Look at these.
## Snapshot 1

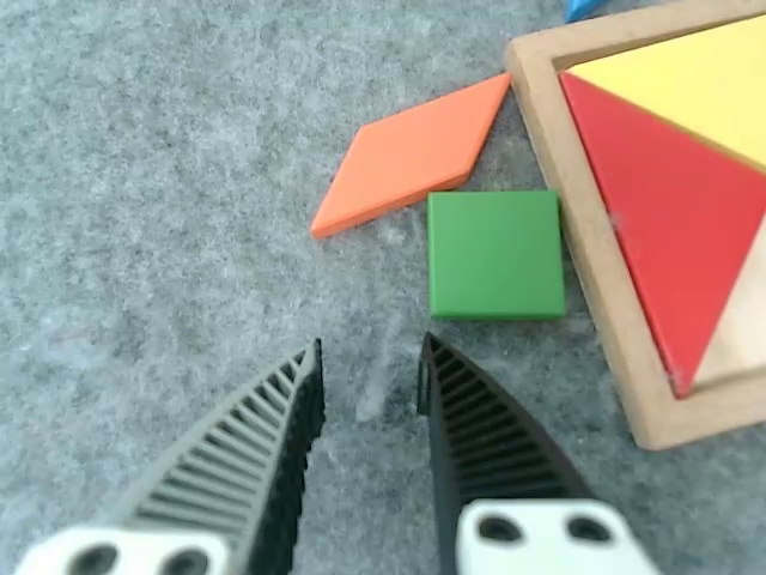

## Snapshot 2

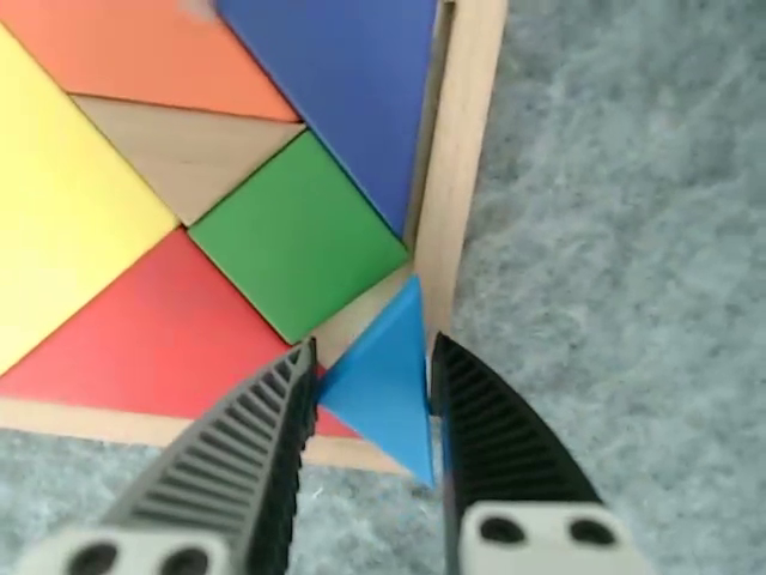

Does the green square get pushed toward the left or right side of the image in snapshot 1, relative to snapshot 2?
Right
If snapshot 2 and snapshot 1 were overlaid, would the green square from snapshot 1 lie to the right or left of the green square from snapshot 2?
Right
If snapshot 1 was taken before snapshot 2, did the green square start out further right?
Yes
